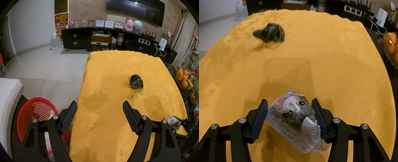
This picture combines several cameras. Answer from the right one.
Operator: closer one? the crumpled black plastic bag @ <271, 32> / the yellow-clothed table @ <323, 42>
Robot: Looks like the crumpled black plastic bag.
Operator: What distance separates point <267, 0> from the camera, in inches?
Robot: About 37in from the camera.
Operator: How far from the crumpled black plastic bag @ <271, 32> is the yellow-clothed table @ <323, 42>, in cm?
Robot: Estimated: 14cm.
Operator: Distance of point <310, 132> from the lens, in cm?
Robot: I'd say 8cm.
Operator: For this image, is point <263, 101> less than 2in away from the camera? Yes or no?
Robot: No.
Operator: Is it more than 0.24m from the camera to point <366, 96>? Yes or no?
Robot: No.
